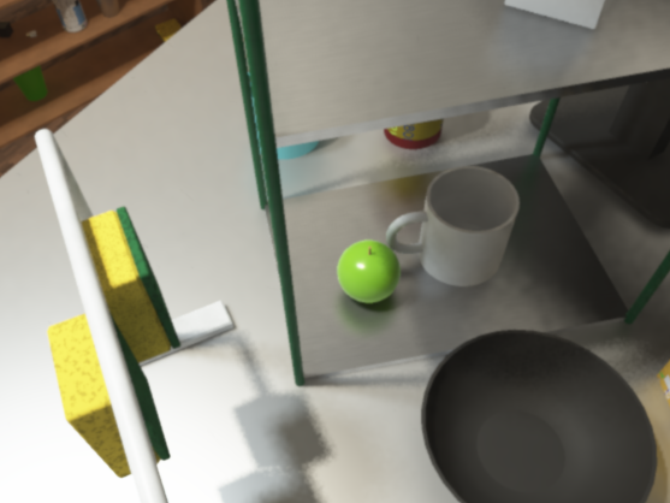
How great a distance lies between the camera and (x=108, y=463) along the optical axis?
34.6cm

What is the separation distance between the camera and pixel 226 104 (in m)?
0.819

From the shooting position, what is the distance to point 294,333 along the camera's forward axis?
19.78 inches

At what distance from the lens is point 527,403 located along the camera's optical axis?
56.4 centimetres

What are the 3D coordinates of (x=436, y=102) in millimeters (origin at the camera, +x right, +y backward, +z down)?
(55, -358, -81)

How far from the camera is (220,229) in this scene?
694 millimetres

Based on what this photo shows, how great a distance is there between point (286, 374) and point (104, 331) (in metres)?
0.308

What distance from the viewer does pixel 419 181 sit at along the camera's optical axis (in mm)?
721

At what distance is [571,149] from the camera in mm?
743

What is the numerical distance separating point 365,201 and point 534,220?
17.7 cm

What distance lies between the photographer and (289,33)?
15.78 inches

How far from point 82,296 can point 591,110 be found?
0.661 meters

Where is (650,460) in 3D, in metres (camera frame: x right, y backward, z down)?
(0.232, -0.487, 0.154)

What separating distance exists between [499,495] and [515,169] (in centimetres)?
36.3

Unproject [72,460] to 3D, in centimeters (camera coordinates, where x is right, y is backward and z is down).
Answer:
(-23.0, -53.8, 18.4)

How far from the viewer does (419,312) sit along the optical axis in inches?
24.33
